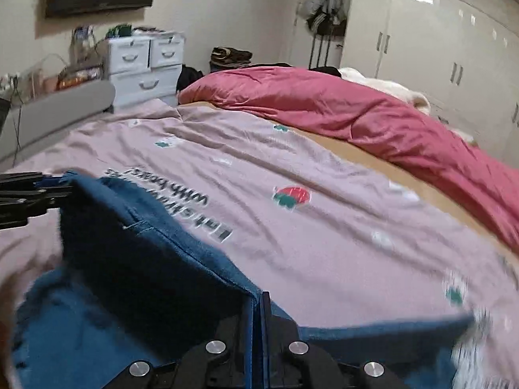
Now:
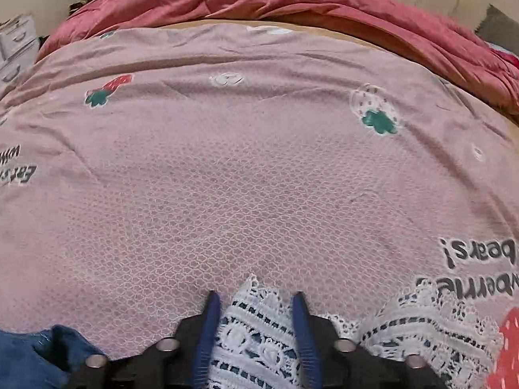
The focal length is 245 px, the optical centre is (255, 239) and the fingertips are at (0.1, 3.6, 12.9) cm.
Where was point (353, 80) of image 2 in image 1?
[449, 260]
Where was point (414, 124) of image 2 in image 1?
[473, 300]
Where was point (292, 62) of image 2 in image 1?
[418, 238]
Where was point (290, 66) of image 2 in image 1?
[417, 241]
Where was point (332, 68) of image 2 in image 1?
[439, 247]
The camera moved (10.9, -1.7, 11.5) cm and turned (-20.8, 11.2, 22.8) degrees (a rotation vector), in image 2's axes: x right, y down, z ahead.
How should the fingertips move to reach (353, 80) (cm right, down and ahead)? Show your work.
In image 1: (449, 260)
Lens distortion: too large to triangulate
Depth by eye ≈ 20.6 cm
Right of the camera ≈ 10.5 cm
Down from the camera ≈ -17.0 cm
Offset = (right, down, depth) - fingertips = (10.5, -17.0, 20.6) - (0.1, 3.6, 12.9) = (10.4, -20.6, 7.7) cm
Between the fingers? no
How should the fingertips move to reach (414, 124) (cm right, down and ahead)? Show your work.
In image 1: (473, 300)
Lens distortion: too large to triangulate
Depth by eye ≈ 18.5 cm
Right of the camera ≈ 15.9 cm
Down from the camera ≈ -11.5 cm
Offset = (right, down, depth) - fingertips = (15.9, -11.5, 18.5) - (0.1, 3.6, 12.9) = (15.8, -15.1, 5.6) cm
Between the fingers? no
